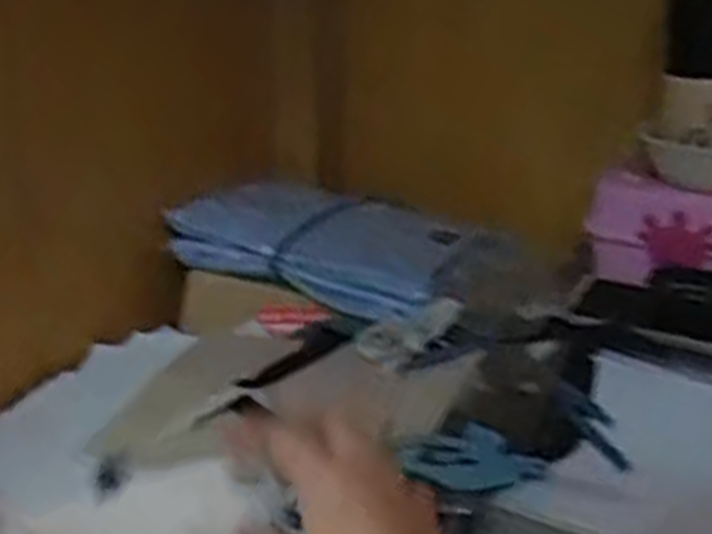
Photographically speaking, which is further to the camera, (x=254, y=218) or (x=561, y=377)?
(x=254, y=218)

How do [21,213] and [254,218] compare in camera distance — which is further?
[254,218]

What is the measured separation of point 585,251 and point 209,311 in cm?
35.8

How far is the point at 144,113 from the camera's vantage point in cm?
129.2

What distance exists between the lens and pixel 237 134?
4.230 feet

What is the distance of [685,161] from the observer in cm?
95.8

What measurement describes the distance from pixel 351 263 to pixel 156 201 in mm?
195

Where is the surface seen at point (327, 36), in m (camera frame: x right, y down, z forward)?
(-0.029, -0.238, 1.170)

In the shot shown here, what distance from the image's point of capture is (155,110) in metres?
1.288

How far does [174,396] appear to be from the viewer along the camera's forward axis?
89.1cm

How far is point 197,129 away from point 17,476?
0.577 metres

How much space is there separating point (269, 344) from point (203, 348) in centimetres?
5.6

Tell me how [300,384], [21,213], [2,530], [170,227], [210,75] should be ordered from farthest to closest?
[210,75]
[170,227]
[21,213]
[300,384]
[2,530]

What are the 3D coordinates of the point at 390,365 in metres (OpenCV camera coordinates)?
(0.027, 0.077, 0.886)

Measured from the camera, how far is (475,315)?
918 millimetres

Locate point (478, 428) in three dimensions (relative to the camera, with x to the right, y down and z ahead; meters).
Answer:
(0.083, 0.109, 0.765)

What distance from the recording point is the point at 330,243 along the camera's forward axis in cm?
102.5

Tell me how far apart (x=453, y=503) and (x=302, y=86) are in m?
0.599

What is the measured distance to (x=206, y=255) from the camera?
3.390ft

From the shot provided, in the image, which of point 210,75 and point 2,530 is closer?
point 2,530

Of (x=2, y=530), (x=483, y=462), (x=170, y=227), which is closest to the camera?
(x=2, y=530)

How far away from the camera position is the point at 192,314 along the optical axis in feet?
3.481

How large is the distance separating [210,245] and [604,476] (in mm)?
438
